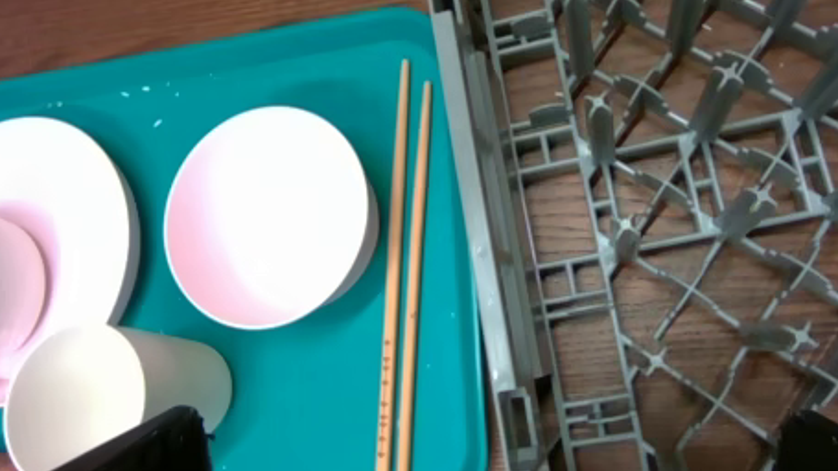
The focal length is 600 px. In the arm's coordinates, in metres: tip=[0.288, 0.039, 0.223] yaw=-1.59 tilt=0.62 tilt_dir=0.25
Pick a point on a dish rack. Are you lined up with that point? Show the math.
Dish rack: pixel (772, 151)
Spot straight below the gripper: (571, 359)
Offset right in the picture ≈ 0.106 m
Offset up in the picture ≈ 0.107 m
Picture right, in the arm's axes = (cos(yaw), sin(yaw)) = (cos(-1.59), sin(-1.59)) = (-0.019, -1.000)
Picture up, in the arm's axes = (-sin(yaw), cos(yaw)) = (1.000, -0.019)
Move = offset right × picture right + offset up × picture up = 0.106 × (-0.019, -1.000) + 0.107 × (1.000, -0.019) = (0.105, -0.108) m
Target = tip + move = (0.288, 0.039) + (0.105, -0.108) = (0.393, -0.069) m
Length of the move = √(0.105² + (-0.108)²) = 0.151 m
Lined up (within 0.02 m)? 0.151 ≥ 0.02, so no
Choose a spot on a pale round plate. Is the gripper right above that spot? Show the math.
Pale round plate: pixel (26, 170)
Spot straight below the gripper: (571, 359)
Offset right in the picture ≈ -0.367 m
Offset up in the picture ≈ 0.119 m
Picture right, in the arm's axes = (cos(yaw), sin(yaw)) = (cos(-1.59), sin(-1.59)) = (-0.019, -1.000)
Picture up, in the arm's axes = (-sin(yaw), cos(yaw)) = (1.000, -0.019)
Move = offset right × picture right + offset up × picture up = -0.367 × (-0.019, -1.000) + 0.119 × (1.000, -0.019) = (0.126, 0.365) m
Target = tip + move = (0.288, 0.039) + (0.126, 0.365) = (0.414, 0.404) m
Length of the move = √(0.126² + 0.365²) = 0.386 m
Lined up (within 0.02 m)? 0.386 ≥ 0.02, so no
